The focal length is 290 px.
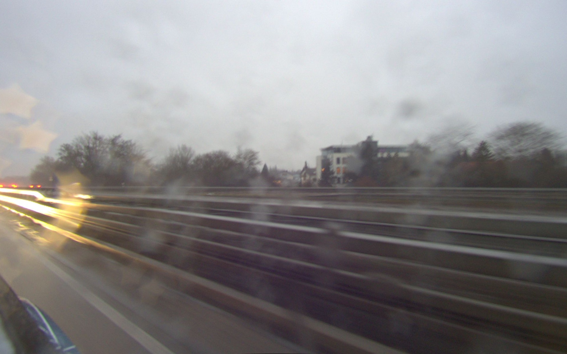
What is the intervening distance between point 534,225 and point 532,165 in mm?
34140

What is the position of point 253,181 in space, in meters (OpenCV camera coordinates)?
(-4.96, 1.09, 57.56)

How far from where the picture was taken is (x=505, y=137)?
34.0m

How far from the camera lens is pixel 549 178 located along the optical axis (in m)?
25.6

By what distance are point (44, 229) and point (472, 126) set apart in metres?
38.4

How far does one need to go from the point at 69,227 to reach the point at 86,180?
223 feet

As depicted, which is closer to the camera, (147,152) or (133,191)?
(133,191)

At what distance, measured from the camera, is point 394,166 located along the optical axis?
7894cm

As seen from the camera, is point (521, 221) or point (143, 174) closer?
point (521, 221)

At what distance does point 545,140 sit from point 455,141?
840 cm

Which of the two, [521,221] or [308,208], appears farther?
[308,208]

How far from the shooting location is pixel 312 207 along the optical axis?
428 centimetres

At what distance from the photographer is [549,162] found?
82.6 feet

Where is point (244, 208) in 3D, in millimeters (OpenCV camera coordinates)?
(-1709, 1542, 14323)

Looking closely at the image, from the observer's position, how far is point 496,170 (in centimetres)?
2787

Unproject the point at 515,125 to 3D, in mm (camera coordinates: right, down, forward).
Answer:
(27496, -5674, 34330)

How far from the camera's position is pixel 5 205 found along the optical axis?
2019 cm

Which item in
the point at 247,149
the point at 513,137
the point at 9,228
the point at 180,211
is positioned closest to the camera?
the point at 180,211

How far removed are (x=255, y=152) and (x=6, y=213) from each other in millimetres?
45665

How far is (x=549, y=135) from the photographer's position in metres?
32.0

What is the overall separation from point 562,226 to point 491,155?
39.3 meters

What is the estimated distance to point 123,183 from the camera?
50916mm

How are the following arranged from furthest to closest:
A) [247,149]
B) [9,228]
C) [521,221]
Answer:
[247,149] → [9,228] → [521,221]
